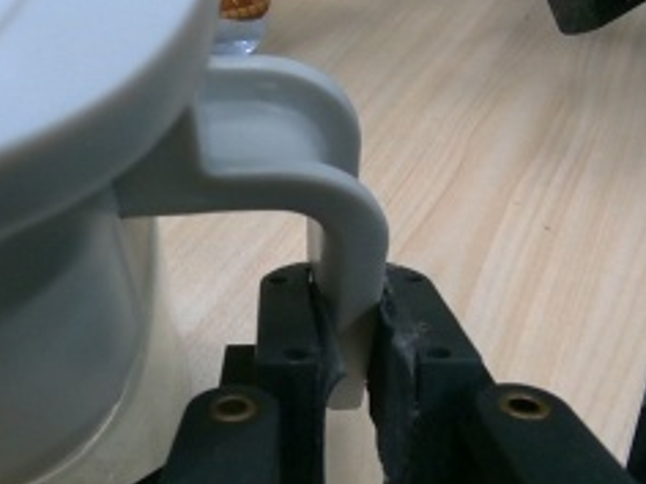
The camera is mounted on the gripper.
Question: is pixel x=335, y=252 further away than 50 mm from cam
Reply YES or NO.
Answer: YES.

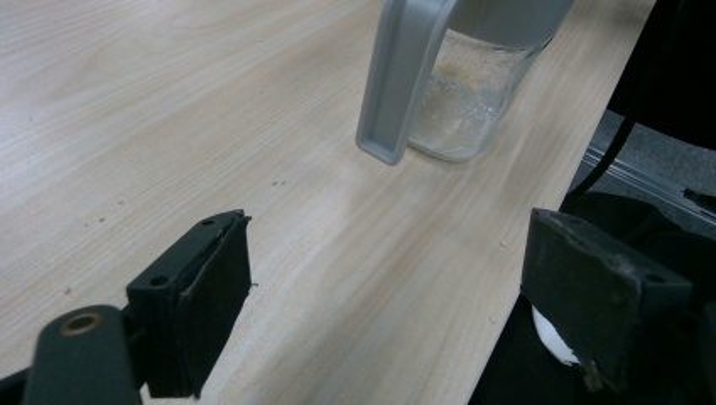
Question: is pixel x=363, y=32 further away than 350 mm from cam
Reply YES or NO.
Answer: NO.

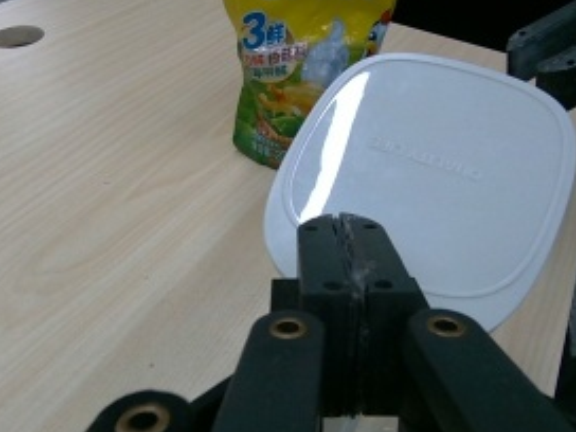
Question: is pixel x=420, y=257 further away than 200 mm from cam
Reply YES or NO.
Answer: NO.

